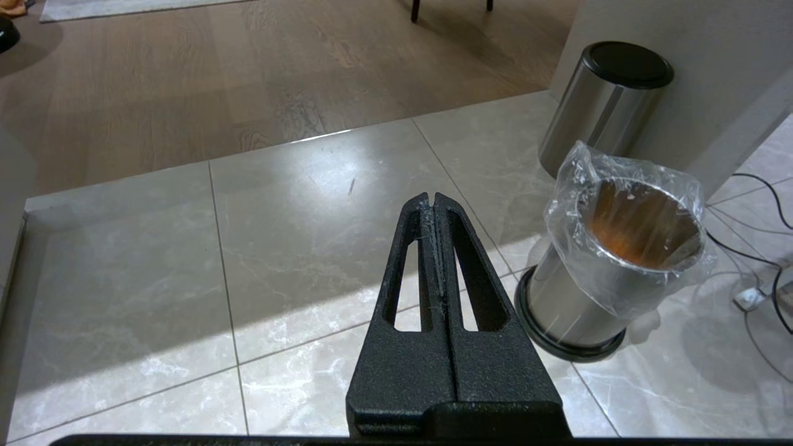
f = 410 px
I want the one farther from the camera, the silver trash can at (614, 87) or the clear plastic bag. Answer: My answer is the silver trash can.
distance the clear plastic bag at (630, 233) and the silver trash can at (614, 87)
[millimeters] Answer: Estimated: 350 mm.
